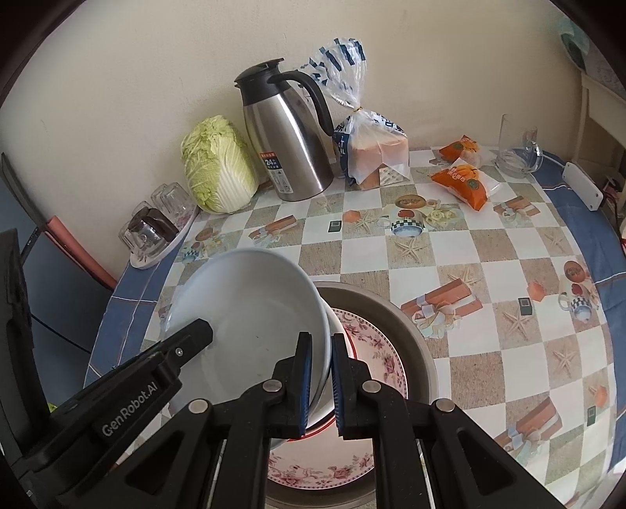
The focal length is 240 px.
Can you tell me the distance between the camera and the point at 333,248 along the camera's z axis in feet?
1.18

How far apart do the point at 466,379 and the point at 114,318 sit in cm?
72.7

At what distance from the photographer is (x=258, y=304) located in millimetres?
153

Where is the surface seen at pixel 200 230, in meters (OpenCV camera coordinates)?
(-0.275, -0.108, 0.512)

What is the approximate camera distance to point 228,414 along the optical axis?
2.60 inches

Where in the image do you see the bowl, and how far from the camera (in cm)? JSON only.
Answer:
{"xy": [254, 312], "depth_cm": 15.4}

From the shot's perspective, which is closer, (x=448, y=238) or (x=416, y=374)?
(x=416, y=374)

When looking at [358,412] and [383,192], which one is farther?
[383,192]

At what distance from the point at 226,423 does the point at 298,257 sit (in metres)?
0.32

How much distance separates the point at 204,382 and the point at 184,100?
599 millimetres

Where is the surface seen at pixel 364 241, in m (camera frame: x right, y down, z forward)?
(0.069, -0.051, 0.349)

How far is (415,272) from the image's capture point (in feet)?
0.97

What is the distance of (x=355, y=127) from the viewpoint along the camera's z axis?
0.33m

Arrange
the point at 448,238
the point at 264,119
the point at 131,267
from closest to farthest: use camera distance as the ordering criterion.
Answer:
the point at 448,238, the point at 264,119, the point at 131,267

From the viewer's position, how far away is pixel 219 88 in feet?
1.23

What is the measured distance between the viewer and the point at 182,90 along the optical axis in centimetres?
36.7

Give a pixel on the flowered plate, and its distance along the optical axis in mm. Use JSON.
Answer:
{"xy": [375, 345], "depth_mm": 215}

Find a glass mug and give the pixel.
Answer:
[517,149]

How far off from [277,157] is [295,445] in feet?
1.38

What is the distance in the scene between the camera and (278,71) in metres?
0.28

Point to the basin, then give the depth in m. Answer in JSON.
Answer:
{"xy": [410, 332], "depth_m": 0.200}
